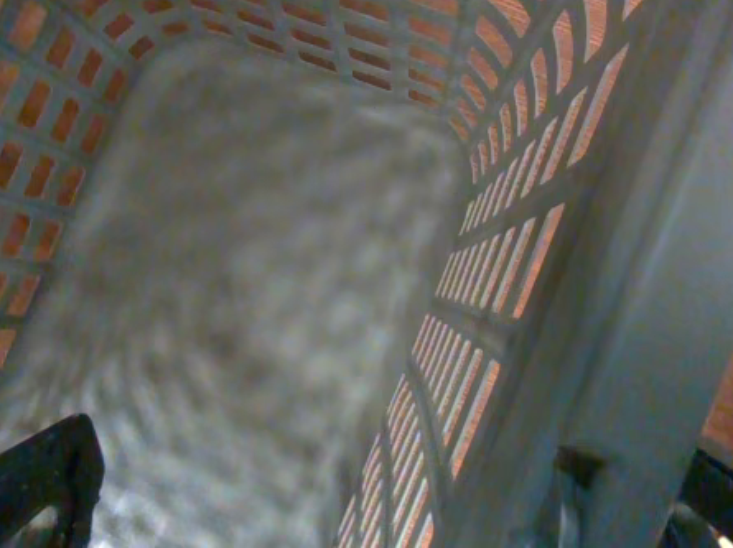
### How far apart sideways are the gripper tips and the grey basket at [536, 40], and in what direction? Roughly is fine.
Right: 6 centimeters

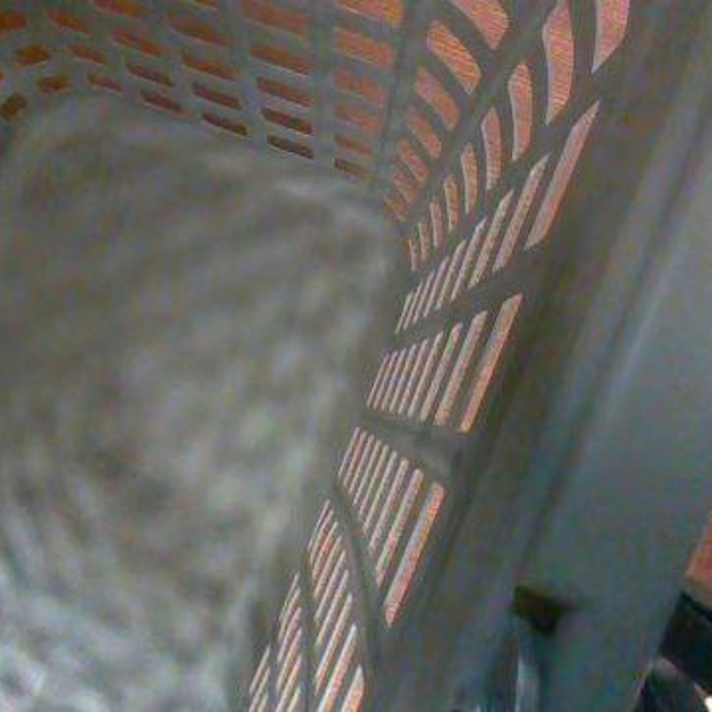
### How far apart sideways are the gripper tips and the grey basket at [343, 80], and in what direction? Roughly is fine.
Right: 2 centimeters

